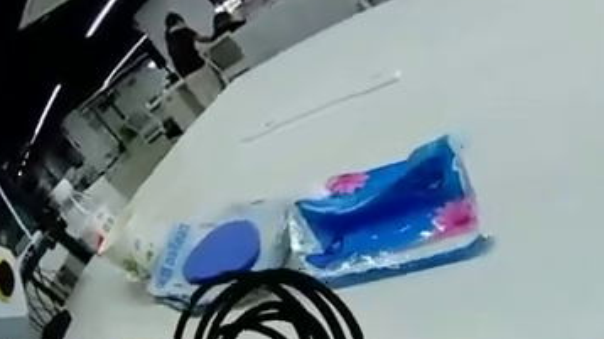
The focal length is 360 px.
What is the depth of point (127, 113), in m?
4.91
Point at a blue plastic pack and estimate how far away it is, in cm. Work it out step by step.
Pixel: (399, 218)
Opposite edges: (290, 258), (473, 190)
Apparent size = sqrt((473 - 290)^2 + (258 - 190)^2) = 195 px
Physical size: about 13.8 cm
Depth = focal length * physical size / apparent size = 360 * 13.8 / 195 = 25.5 cm
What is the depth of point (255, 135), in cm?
57.7
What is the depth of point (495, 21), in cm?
42.9
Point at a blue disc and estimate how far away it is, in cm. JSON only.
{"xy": [230, 248], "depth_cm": 33.4}
